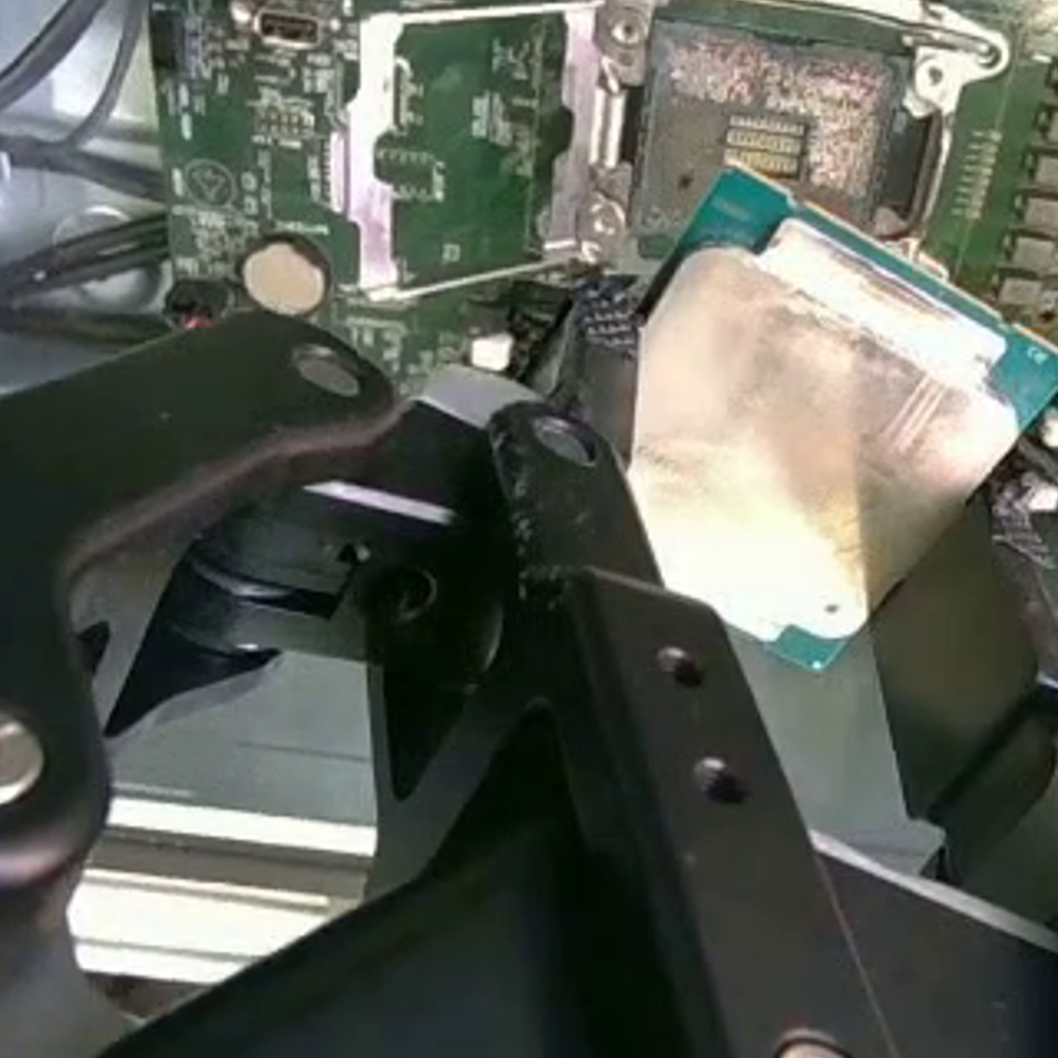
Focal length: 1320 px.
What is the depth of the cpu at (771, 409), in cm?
15.2
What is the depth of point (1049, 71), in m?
0.298
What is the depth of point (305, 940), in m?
0.067
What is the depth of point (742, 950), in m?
0.067
